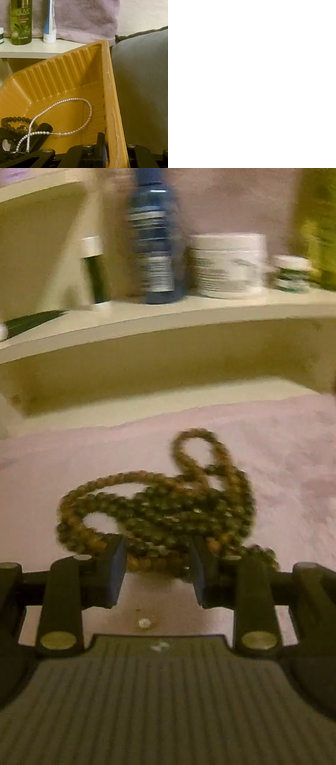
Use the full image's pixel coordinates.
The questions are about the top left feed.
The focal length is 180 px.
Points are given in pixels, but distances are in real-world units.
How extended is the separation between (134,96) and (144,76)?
1.31 inches

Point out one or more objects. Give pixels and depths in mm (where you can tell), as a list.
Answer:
- dark bead bracelet (15, 122)
- green spray bottle (22, 8): 337 mm
- tube (50, 13): 350 mm
- tilted orange tray (68, 81): 344 mm
- pearl strand (68, 117)

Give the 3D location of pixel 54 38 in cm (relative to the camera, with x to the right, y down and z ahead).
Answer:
(-6.6, -9.9, 38.7)

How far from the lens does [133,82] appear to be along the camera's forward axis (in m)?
0.261

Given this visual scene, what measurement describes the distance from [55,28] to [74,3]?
0.227 ft

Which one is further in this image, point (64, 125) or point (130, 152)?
point (64, 125)

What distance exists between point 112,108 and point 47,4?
0.319 metres

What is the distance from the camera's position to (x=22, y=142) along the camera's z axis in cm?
23.0

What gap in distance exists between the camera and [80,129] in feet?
0.796

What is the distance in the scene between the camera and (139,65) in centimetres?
26.3

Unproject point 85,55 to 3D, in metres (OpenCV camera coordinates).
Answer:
(0.002, -0.051, 0.324)

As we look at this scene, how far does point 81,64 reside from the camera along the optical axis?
33.0cm

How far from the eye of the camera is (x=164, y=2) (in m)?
0.407

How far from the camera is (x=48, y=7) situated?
0.345m

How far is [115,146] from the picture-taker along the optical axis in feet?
0.346

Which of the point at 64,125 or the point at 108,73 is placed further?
the point at 64,125

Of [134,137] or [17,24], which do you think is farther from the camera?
[17,24]

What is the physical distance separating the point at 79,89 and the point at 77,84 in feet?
0.039
